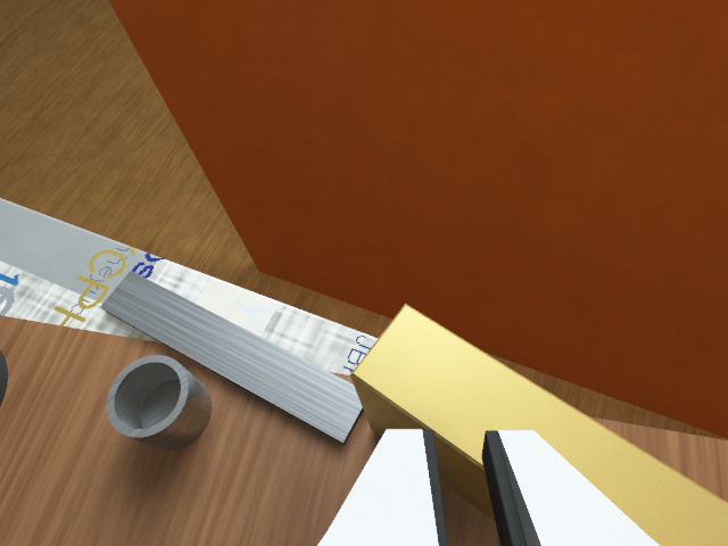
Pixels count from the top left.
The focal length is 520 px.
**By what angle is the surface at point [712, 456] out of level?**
0°

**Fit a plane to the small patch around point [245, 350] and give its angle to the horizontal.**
0°

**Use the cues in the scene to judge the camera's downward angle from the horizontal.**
60°

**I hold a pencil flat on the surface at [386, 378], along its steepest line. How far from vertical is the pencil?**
90°

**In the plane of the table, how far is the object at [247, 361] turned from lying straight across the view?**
29°

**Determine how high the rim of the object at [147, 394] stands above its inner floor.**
20 mm

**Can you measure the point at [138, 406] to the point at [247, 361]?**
46 mm

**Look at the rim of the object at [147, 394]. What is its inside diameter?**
25 mm

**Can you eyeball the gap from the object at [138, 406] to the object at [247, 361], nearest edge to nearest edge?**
6 mm

